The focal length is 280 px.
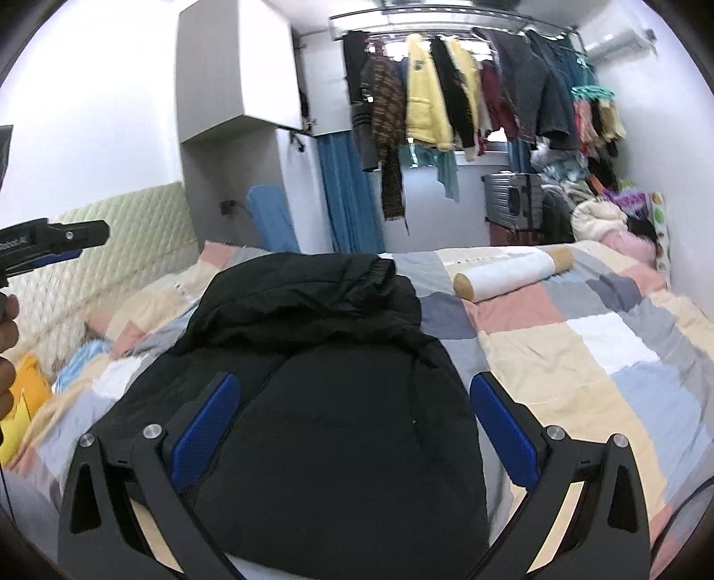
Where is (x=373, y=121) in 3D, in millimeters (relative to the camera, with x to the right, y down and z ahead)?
(97, -803, 1102)

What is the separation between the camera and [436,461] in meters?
0.217

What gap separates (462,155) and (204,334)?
7.313ft

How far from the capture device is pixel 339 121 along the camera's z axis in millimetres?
1889

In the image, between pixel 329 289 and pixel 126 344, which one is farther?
pixel 126 344

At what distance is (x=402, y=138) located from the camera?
3.790 feet

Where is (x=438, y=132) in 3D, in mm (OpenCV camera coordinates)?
(408, -760, 1098)

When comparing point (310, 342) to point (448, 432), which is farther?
point (310, 342)

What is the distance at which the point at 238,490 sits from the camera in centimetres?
19.6

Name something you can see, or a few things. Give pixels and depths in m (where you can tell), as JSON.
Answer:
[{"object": "puffy black jacket", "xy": [313, 402], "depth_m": 0.310}, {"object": "soft checked quilt", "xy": [603, 339]}, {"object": "white roll pillow", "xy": [509, 272], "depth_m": 0.567}]

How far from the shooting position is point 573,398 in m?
0.266

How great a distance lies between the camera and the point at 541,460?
0.175 feet

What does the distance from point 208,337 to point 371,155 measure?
4.950 feet

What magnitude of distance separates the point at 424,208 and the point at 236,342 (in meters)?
2.109

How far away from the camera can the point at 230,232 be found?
1.628m

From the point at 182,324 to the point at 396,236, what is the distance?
6.511ft

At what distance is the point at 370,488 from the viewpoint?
0.199 metres
